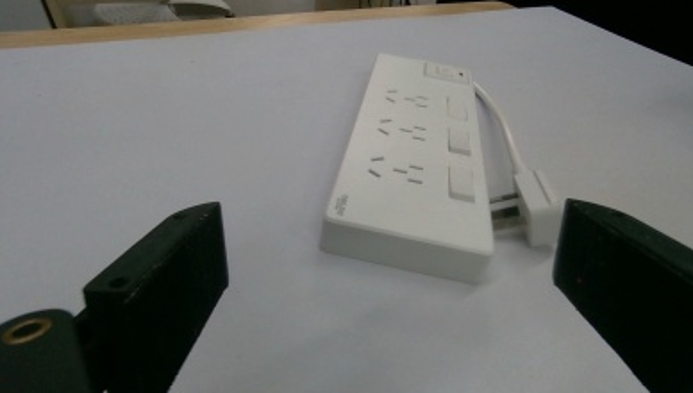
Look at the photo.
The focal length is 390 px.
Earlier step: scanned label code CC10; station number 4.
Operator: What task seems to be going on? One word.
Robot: Grasping
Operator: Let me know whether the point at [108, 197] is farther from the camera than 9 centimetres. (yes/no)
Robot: Yes.
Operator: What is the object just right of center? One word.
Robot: Powerboard
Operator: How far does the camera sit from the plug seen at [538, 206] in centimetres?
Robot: 20.4
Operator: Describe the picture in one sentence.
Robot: A white power strip with three outlets and its plug lies on a white tabletop, between two dark gripper fingers.
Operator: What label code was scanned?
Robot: CC10
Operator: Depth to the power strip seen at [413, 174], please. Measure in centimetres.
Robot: 22.4
